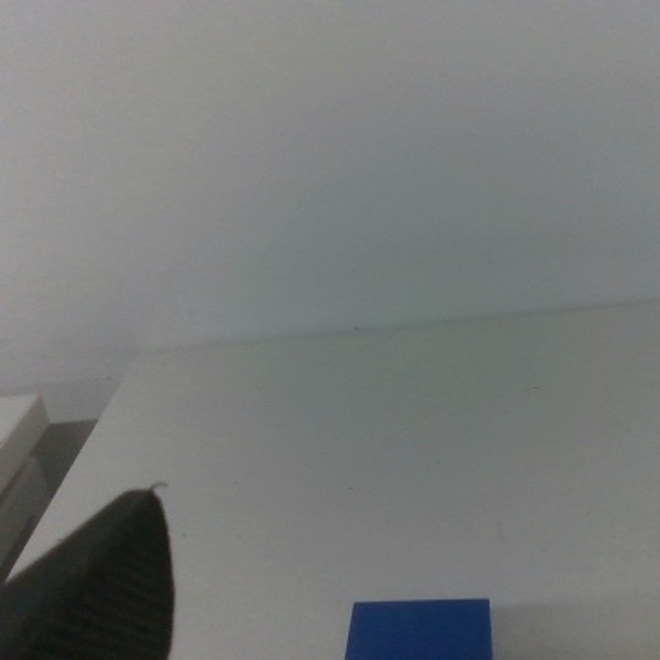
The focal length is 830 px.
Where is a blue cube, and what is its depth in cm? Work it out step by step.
Pixel: (402, 629)
Edge pixels: (351, 629), (490, 629)
Span in the image = 490 - 351 = 139 px
Physical span ~ 4.9 cm
Depth = focal length * physical span / span in the image = 830 * 4.9 / 139 = 29.3 cm
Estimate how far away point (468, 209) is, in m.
0.605
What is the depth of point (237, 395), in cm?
57.8
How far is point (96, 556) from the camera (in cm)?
9.6
